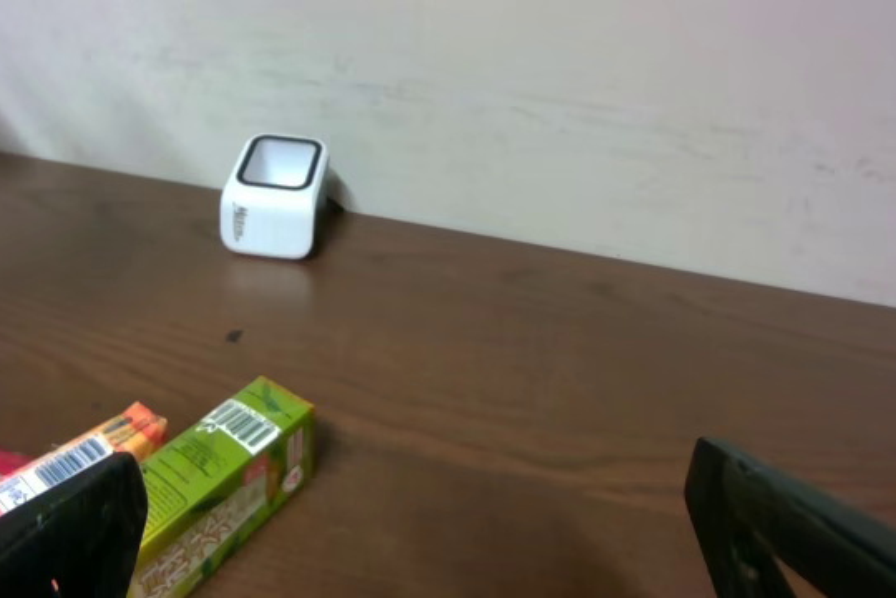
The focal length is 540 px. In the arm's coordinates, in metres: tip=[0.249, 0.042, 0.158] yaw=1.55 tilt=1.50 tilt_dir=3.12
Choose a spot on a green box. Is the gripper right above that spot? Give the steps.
Green box: at (228, 472)
Where the gripper would land: below the image
Error right in the image ≈ -0.066 m
Error up in the image ≈ 0.092 m
Image right, in the arm's axes = (cos(yaw), sin(yaw)) = (cos(1.55), sin(1.55)) = (0.021, 1.000)
Image up, in the arm's axes = (-sin(yaw), cos(yaw)) = (-1.000, 0.021)
Move = error right × image right + error up × image up = -0.066 × (0.021, 1.000) + 0.092 × (-1.000, 0.021) = (-0.093, -0.064) m
Target = tip + move = (0.249, 0.042) + (-0.093, -0.064) = (0.156, -0.022) m
Distance to move = √((-0.093)² + (-0.064)²) = 0.113 m
Lined up (within 0.02 m)? 0.113 ≥ 0.02, so no
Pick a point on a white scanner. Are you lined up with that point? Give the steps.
White scanner: at (274, 188)
Where the gripper would land: below the image
Error right in the image ≈ -0.115 m
Error up in the image ≈ 0.404 m
Image right, in the arm's axes = (cos(yaw), sin(yaw)) = (cos(1.55), sin(1.55)) = (0.021, 1.000)
Image up, in the arm's axes = (-sin(yaw), cos(yaw)) = (-1.000, 0.021)
Move = error right × image right + error up × image up = -0.115 × (0.021, 1.000) + 0.404 × (-1.000, 0.021) = (-0.406, -0.107) m
Target = tip + move = (0.249, 0.042) + (-0.406, -0.107) = (-0.157, -0.065) m
Distance to move = √((-0.406)² + (-0.107)²) = 0.420 m
Lined up (within 0.02 m)? 0.420 ≥ 0.02, so no
